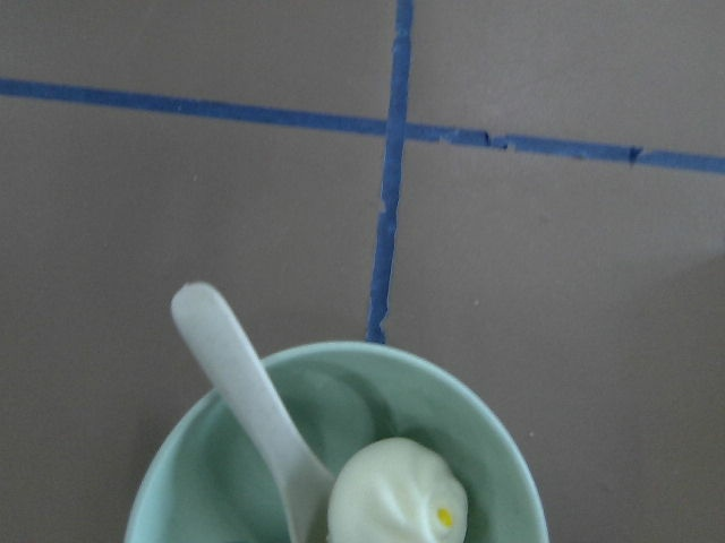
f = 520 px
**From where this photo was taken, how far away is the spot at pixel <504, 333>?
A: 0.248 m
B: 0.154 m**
A

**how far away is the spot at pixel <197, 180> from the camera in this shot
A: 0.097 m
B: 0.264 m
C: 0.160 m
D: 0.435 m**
B

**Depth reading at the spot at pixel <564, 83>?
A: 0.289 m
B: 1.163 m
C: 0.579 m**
A

